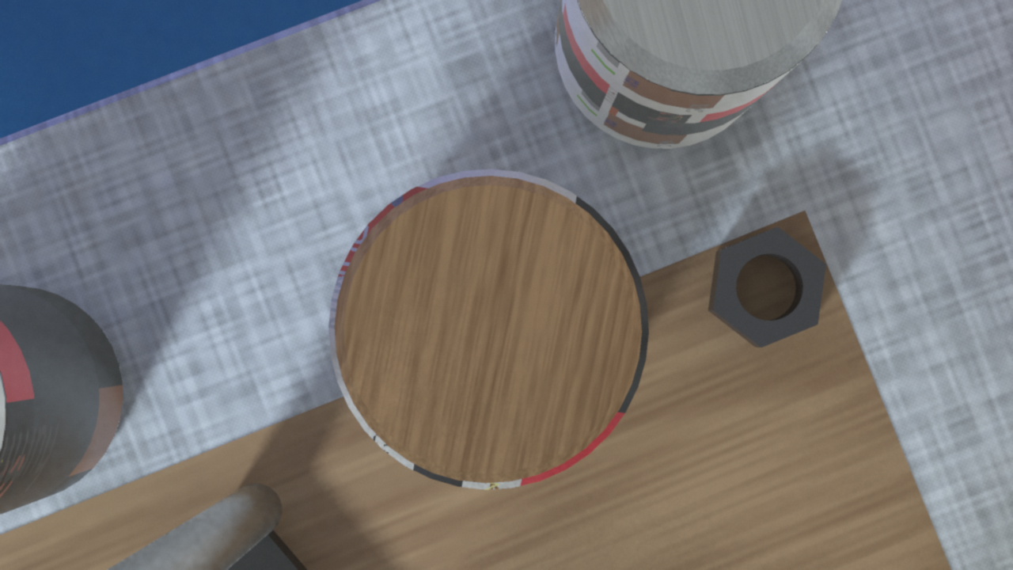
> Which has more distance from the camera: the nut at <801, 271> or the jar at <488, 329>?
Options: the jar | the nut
the nut
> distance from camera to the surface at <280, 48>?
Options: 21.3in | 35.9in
21.3in
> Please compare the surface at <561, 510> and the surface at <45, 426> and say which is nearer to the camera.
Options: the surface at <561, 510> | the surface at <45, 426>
the surface at <45, 426>
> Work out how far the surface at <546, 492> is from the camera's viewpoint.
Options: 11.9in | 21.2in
21.2in
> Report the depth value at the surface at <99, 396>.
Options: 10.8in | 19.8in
19.8in
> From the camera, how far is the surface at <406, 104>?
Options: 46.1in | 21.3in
21.3in
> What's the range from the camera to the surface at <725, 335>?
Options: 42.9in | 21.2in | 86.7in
21.2in
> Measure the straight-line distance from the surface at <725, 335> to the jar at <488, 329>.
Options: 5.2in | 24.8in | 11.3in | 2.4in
5.2in
